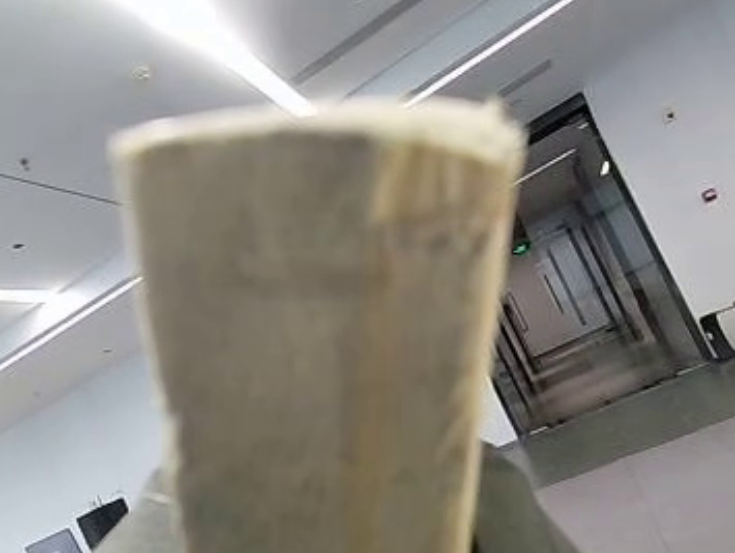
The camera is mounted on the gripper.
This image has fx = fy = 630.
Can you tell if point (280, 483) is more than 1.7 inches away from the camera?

yes

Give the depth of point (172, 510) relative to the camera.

0.056 meters

